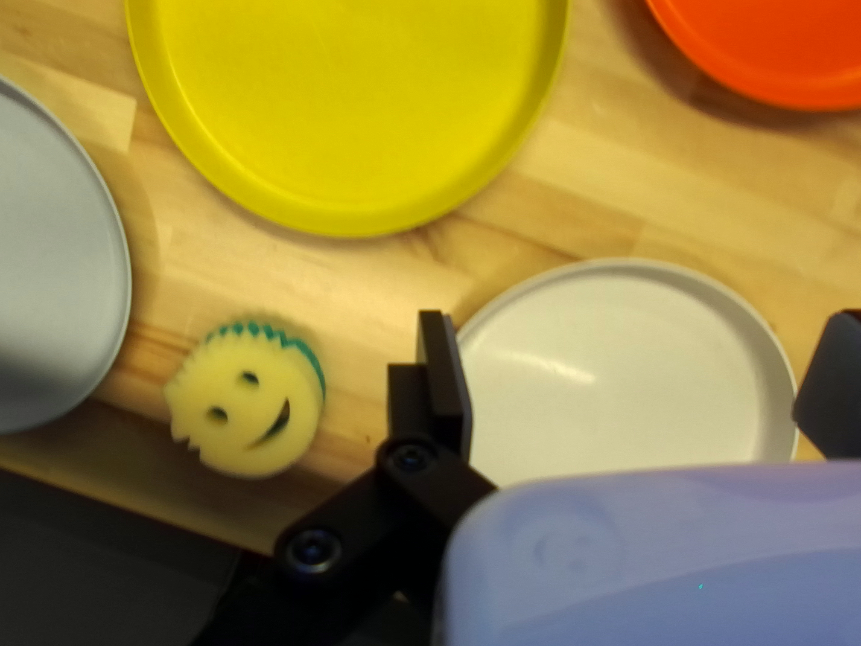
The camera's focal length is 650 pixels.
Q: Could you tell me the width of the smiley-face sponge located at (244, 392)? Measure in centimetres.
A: Maybe 9.9cm.
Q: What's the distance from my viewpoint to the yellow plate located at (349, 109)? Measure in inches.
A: Around 15.6in.
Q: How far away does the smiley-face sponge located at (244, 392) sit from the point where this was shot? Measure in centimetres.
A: It's roughly 42.1cm from the lens.
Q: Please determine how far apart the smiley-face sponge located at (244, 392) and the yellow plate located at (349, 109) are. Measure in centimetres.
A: About 19.0cm apart.
